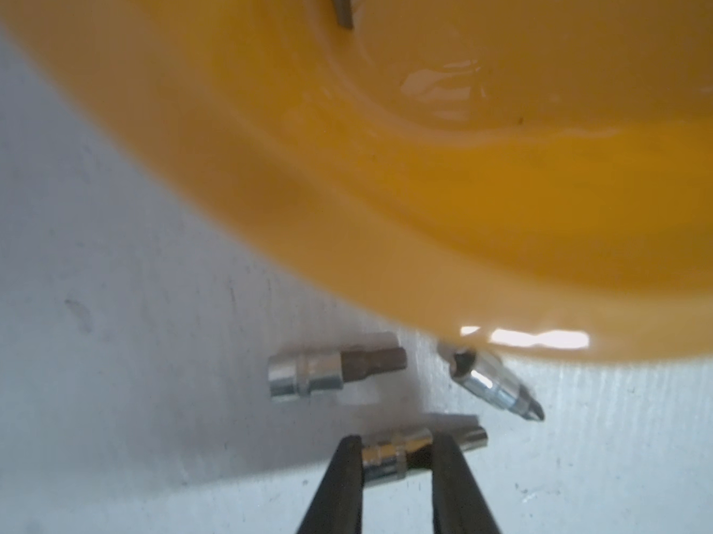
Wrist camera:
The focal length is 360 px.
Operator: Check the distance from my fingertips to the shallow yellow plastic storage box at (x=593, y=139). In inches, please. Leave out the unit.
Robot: 3.5
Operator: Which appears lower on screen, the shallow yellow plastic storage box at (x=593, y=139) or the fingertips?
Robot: the fingertips
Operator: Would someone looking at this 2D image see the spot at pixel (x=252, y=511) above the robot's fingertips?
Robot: no
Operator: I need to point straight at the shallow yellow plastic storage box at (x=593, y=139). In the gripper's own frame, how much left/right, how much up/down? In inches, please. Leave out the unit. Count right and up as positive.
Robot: (2.1, 2.7)
